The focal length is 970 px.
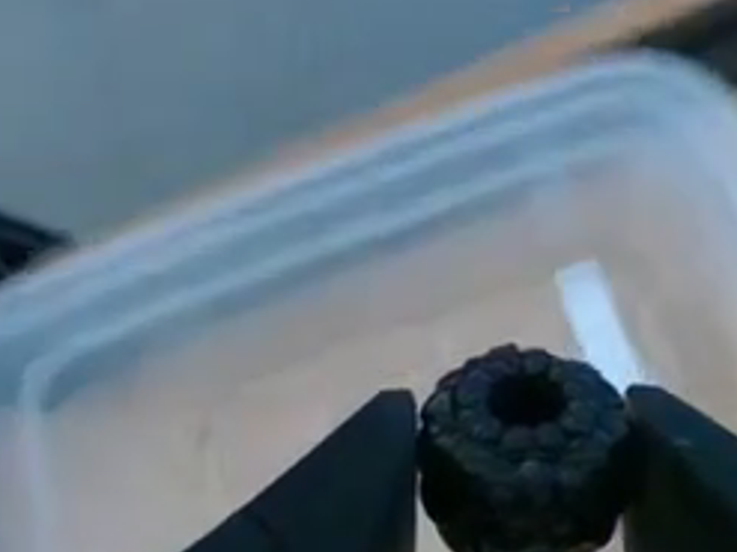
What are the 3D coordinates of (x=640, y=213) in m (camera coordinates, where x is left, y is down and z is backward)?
(-0.073, -0.017, -0.255)

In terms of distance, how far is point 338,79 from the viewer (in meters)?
1.172

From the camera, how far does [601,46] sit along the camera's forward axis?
263 millimetres

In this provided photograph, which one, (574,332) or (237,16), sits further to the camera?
(237,16)

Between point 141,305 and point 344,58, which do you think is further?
point 344,58

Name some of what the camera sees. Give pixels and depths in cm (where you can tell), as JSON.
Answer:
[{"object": "clear tupperware", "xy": [338, 371]}, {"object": "dark berry", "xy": [523, 469], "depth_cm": 9.2}]

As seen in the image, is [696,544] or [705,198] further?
[705,198]

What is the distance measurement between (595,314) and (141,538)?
140 mm

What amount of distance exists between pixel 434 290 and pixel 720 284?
76 mm

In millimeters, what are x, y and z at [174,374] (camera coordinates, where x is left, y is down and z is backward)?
(54, 28, -278)

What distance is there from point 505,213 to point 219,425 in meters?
0.099

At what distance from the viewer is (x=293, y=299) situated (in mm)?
270

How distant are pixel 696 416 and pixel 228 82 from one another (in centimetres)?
116.1

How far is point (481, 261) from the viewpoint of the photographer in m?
0.263

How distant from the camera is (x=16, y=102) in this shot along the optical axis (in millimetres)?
1283

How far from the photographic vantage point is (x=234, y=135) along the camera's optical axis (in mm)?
1193

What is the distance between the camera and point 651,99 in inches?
7.39

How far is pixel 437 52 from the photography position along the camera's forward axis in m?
1.147
